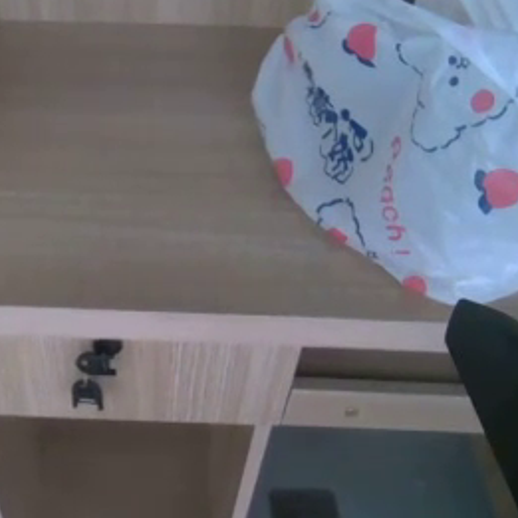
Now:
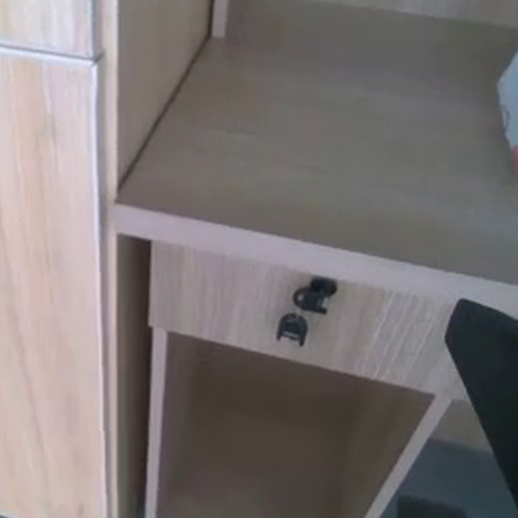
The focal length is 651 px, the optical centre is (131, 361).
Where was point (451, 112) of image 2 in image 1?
[215, 127]
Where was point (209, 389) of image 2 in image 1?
[60, 429]
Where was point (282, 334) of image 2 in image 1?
[78, 400]
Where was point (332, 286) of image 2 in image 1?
[116, 346]
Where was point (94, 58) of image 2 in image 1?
out of view
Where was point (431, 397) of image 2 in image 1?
[251, 427]
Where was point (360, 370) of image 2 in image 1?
[172, 416]
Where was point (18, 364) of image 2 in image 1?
out of view
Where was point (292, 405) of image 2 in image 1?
[147, 427]
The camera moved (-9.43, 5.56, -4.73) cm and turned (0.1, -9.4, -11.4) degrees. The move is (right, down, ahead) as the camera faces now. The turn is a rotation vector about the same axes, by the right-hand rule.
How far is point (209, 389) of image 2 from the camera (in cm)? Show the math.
In image 1: (60, 429)
Lens distortion: small
Without the rotation = (60, 429) rotated by (-0.1, 9.4, 11.4) degrees = (154, 425)
Shift in x = 154 - 209 = -55 px
Pixels from centre = 154 - 131 = 23 px
Depth = (focal length * move right - pixels from centre * move ahead) / shift = (651 * (-9.43) - 23 * (-4.73)) / (-55) = (-6138.93 - (-108.79)) / (-55) = -6030.14 / (-55) = 109.6 cm
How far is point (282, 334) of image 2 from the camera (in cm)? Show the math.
In image 1: (78, 400)
Lens distortion: small
Without the rotation = (78, 400) rotated by (-0.1, 9.4, 11.4) degrees = (178, 400)
Shift in x = 178 - 282 = -104 px
Pixels from centre = 178 - 131 = 47 px
Depth = (focal length * move right - pixels from centre * move ahead) / shift = (651 * (-9.43) - 47 * (-4.73)) / (-104) = (-6138.93 - (-222.31)) / (-104) = -5916.62 / (-104) = 56.9 cm
